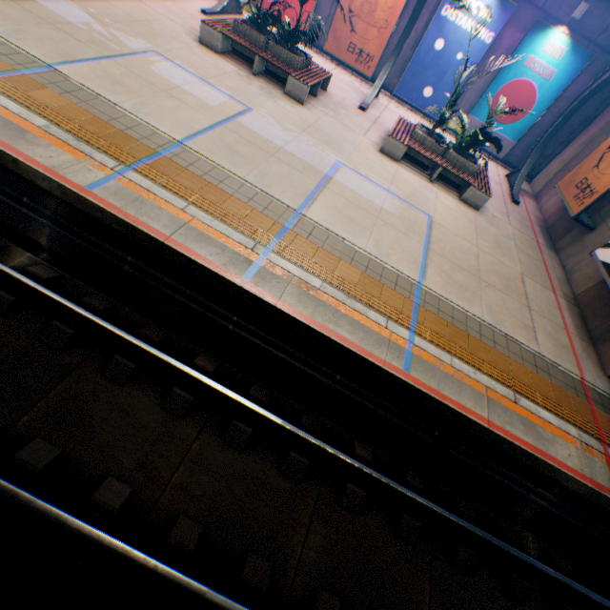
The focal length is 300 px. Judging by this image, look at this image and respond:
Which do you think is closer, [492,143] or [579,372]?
[579,372]

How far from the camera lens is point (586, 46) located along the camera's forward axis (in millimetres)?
11758

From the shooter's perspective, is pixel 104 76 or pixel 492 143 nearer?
pixel 104 76

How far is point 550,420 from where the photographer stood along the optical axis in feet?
18.5

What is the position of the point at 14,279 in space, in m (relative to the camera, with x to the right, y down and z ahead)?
(-4.40, -0.38, 4.62)

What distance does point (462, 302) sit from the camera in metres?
6.80

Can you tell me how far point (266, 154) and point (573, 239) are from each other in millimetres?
10674

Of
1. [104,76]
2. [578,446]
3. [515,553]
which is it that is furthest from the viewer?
[104,76]

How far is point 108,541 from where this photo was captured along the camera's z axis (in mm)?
3250

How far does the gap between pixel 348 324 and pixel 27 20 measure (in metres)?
10.00

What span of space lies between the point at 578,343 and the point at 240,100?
36.2 ft

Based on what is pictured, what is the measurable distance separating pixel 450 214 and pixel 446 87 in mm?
8627

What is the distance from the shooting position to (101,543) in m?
3.23

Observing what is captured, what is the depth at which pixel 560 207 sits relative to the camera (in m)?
12.0

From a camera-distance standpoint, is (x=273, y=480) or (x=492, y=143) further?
(x=492, y=143)

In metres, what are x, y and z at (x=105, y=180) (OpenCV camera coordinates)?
(-3.31, -2.06, 5.06)

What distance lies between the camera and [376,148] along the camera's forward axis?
10.4 meters

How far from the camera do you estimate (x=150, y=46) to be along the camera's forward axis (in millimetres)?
8531

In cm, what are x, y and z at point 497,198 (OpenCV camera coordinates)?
(757, -419, 1202)

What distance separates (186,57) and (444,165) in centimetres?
859

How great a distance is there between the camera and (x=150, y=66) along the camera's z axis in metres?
7.86

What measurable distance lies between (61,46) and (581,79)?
705 inches

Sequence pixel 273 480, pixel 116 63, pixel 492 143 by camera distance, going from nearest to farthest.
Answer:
pixel 273 480
pixel 116 63
pixel 492 143
